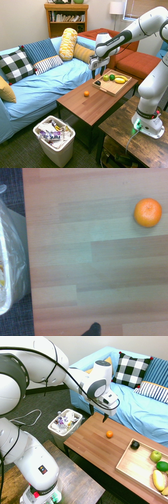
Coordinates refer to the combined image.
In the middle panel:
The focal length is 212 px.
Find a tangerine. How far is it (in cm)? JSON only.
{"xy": [147, 213], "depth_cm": 39.6}
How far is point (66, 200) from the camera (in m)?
0.45
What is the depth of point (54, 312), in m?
0.43
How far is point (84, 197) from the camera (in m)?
0.44
